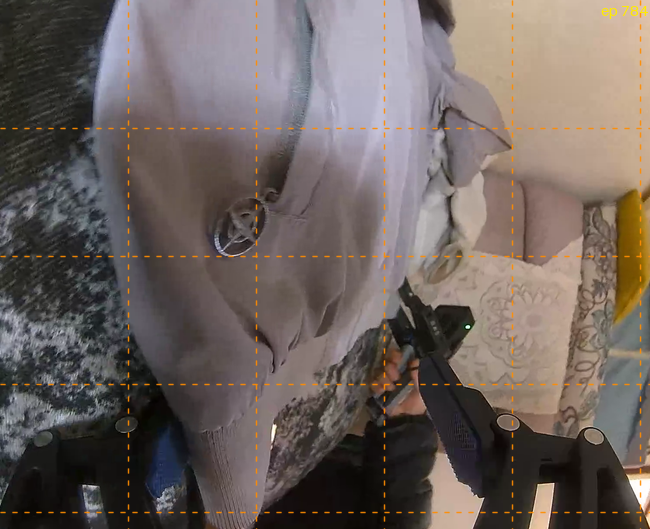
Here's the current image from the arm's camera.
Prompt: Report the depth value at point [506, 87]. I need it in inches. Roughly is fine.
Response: 19 in

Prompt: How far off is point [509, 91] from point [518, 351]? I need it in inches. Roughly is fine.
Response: 27 in

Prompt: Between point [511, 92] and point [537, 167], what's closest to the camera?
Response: point [511, 92]

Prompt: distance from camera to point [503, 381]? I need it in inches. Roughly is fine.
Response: 25 in

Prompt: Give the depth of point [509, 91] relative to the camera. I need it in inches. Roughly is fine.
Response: 19 in

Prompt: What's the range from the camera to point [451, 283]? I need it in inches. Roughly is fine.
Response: 28 in

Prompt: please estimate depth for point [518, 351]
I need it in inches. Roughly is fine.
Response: 25 in

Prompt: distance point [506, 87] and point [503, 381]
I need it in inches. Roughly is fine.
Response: 31 in

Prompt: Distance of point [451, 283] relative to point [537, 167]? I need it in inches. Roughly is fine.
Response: 18 in

